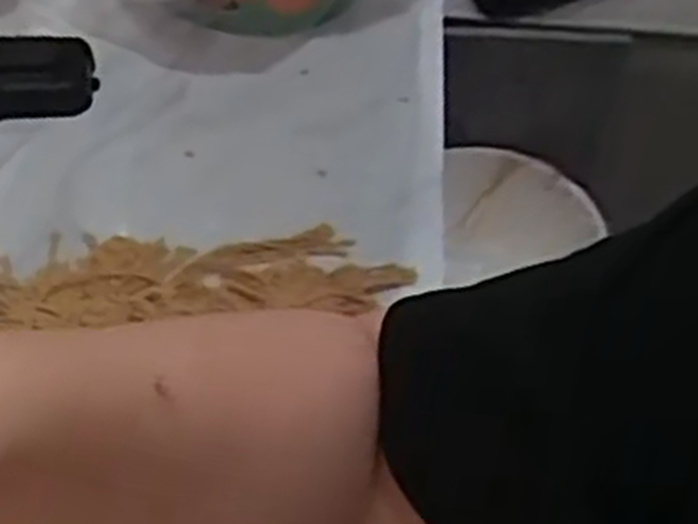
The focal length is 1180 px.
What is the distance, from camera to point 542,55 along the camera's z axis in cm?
81.6

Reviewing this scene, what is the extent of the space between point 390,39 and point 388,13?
0.035 meters

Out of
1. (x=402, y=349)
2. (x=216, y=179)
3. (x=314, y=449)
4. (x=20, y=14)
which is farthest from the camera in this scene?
(x=20, y=14)

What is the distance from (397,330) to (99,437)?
16.0 cm

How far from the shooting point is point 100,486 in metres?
0.301

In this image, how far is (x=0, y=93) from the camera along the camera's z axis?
2.029 feet

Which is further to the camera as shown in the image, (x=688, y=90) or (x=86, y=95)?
(x=688, y=90)

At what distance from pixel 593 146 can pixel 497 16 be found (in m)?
0.124

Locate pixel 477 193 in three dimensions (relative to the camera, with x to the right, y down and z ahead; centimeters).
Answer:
(9.6, -5.1, 88.8)

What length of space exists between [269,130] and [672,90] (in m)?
0.353

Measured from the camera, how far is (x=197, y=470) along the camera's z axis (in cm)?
32.2

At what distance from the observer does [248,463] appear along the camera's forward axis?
0.346 metres

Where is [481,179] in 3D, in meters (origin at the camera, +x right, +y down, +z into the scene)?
(0.098, -0.061, 0.884)

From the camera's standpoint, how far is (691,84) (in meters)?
0.854

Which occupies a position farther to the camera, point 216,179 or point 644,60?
point 644,60

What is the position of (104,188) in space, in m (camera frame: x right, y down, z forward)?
(-0.127, -0.038, 0.605)

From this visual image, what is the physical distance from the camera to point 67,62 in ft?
2.086

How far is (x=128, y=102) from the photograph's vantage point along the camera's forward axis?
0.660 m

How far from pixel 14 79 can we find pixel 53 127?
0.032 metres

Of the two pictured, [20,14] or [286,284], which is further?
[20,14]

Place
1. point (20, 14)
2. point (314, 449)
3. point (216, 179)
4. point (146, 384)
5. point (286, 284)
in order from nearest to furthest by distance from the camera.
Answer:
point (146, 384) < point (314, 449) < point (286, 284) < point (216, 179) < point (20, 14)

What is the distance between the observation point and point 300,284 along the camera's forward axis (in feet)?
1.793

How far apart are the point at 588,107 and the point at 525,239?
10.6 centimetres
